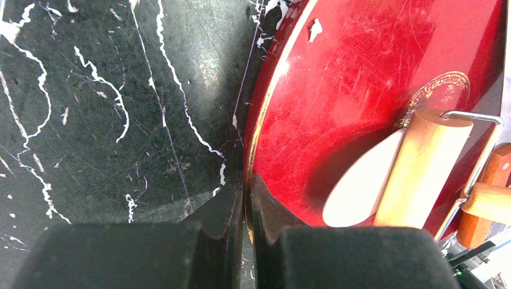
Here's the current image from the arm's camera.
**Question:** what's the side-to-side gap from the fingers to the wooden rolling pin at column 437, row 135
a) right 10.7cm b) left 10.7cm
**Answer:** a

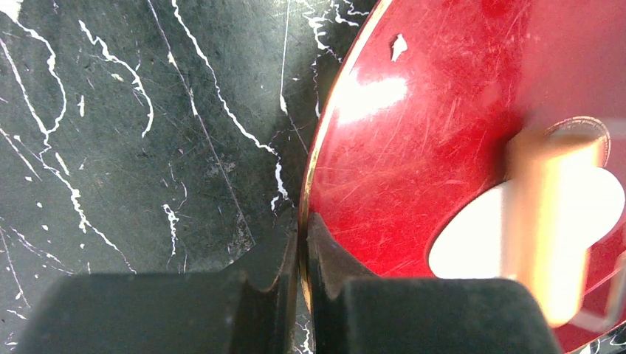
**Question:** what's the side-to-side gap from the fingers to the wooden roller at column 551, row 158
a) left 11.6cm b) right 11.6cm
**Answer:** b

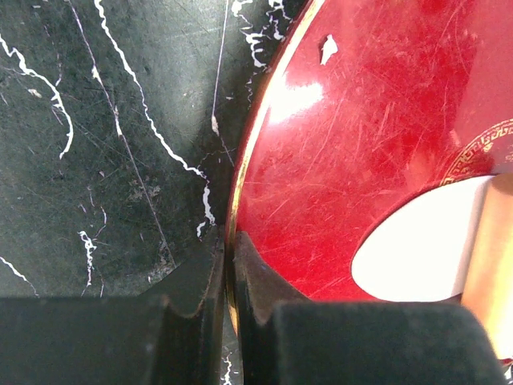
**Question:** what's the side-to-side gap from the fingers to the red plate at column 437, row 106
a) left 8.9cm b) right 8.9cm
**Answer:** b

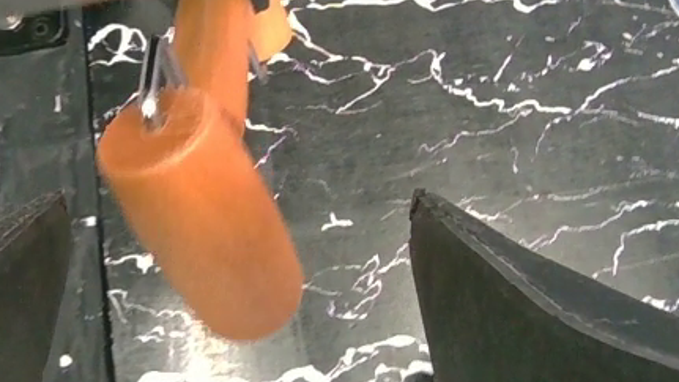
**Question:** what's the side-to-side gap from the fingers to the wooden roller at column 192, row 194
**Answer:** Left 0.3cm

